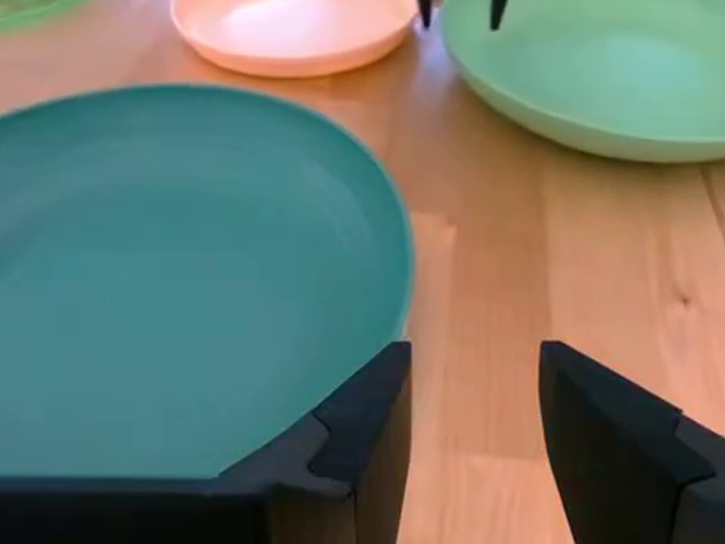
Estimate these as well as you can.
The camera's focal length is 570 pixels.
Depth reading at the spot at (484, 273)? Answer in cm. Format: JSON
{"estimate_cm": 28.0}
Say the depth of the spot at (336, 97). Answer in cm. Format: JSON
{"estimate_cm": 38.7}
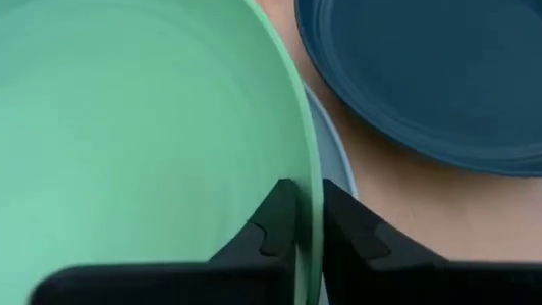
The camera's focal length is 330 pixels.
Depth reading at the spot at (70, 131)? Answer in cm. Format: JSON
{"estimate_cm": 16.4}
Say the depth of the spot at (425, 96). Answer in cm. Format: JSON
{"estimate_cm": 18.8}
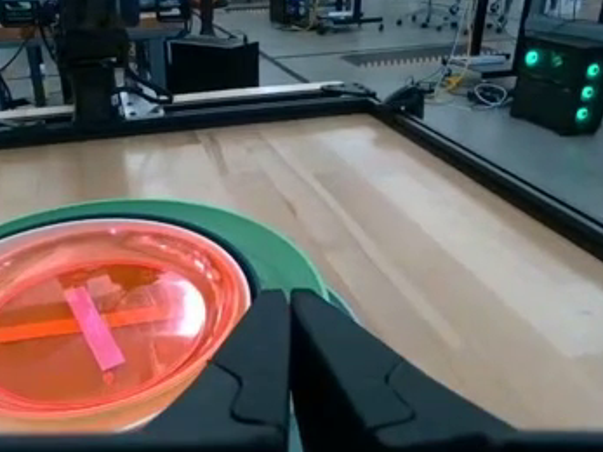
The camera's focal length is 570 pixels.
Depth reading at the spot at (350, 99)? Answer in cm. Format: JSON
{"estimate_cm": 78.8}
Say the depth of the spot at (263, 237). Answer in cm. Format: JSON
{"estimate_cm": 35.8}
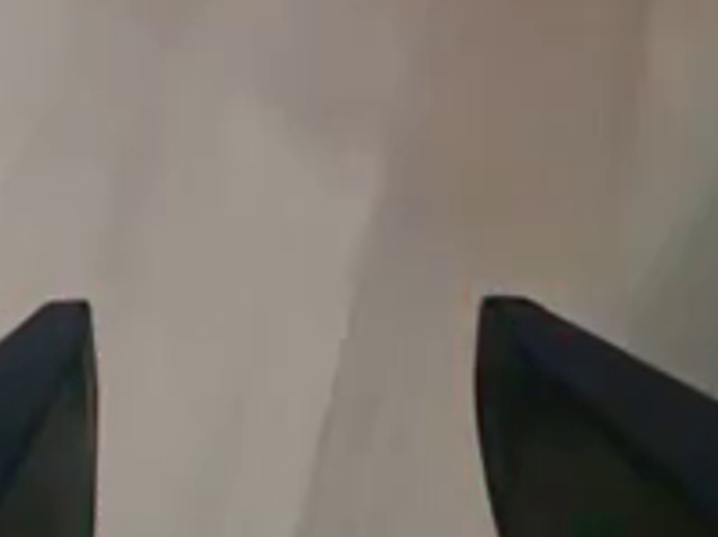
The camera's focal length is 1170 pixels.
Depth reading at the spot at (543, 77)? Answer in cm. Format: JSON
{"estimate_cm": 24.1}
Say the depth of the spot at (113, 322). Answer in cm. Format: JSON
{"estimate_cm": 20.9}
